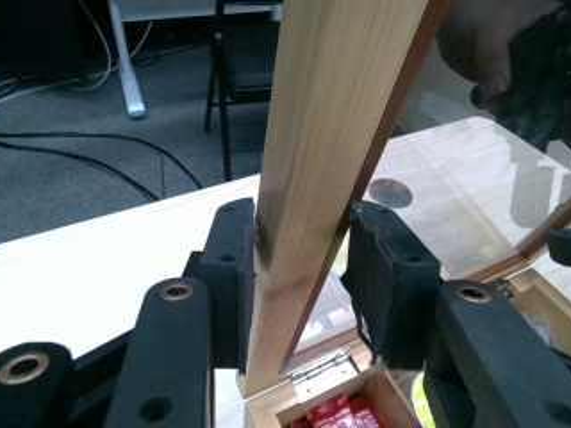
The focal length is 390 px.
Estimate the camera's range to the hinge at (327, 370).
approx. 8.7 in
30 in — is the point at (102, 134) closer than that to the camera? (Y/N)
N
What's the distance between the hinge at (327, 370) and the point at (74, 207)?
approx. 47.7 in
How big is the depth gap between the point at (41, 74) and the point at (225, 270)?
approx. 59.5 in
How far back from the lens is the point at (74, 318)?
approx. 11.9 in
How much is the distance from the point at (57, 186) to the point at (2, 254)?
approx. 41.9 in
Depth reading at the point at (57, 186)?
approx. 49.7 in
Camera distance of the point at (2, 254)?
approx. 13.2 in
